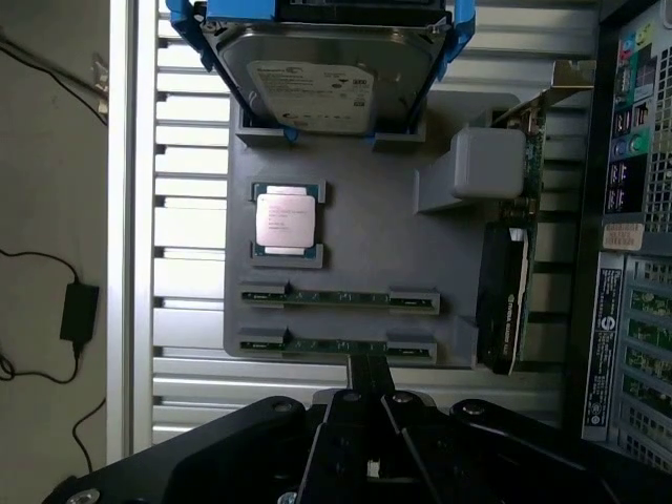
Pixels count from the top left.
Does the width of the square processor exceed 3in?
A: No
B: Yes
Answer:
A
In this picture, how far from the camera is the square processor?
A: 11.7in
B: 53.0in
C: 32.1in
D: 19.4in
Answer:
A
